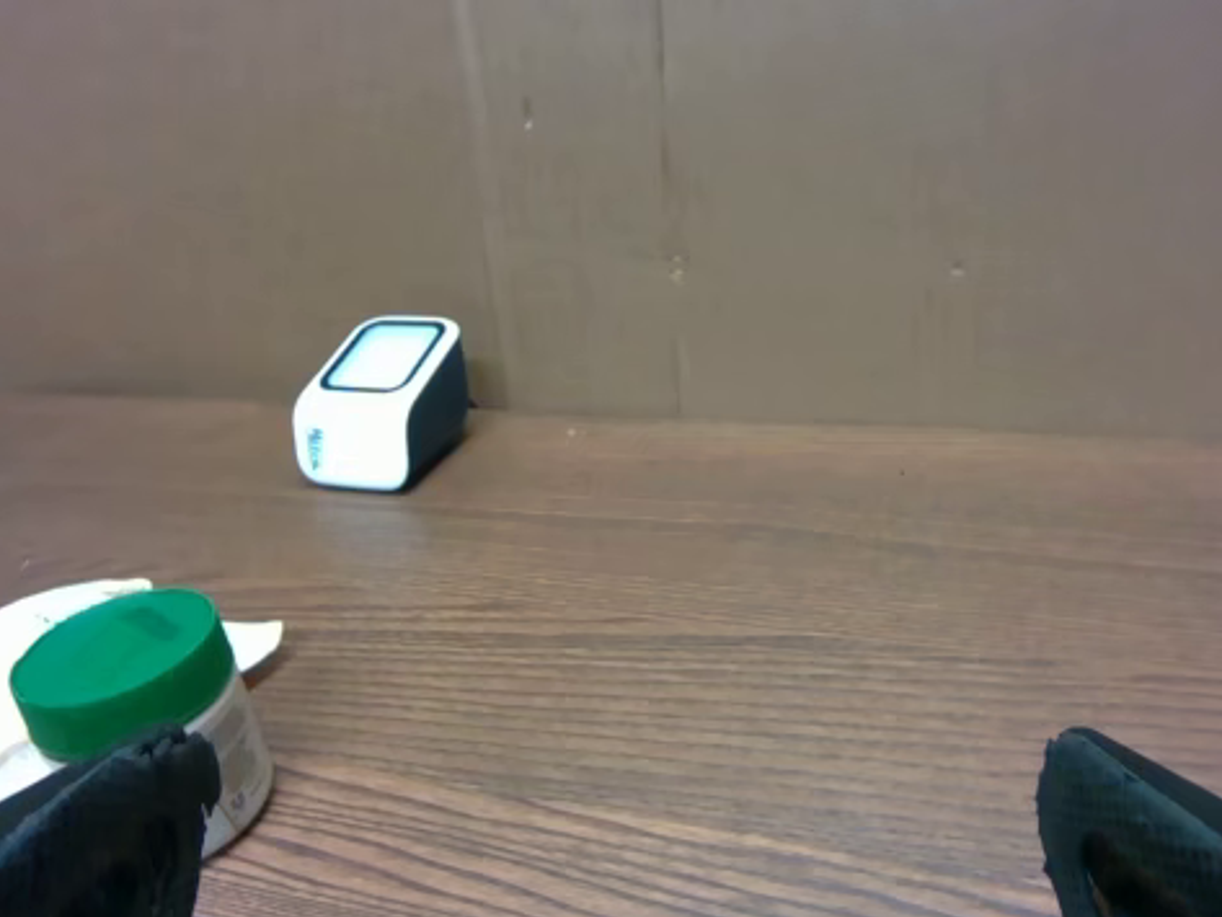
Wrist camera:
If a depth map placed the green-lidded jar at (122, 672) at the distance where the white box-shaped barcode scanner really is, would the mapped distance for the green-lidded jar be too low or too high? too high
Picture a shutter sliding up over the image from the bottom. Which gets covered first: the green-lidded jar or the white box-shaped barcode scanner? the green-lidded jar
Suppose we store range-from-camera for the white box-shaped barcode scanner and the green-lidded jar. Which gets the minimum of the two ranges, the white box-shaped barcode scanner or the green-lidded jar? the green-lidded jar
Viewed upside down, would the white box-shaped barcode scanner look lower in the photo than the green-lidded jar? yes
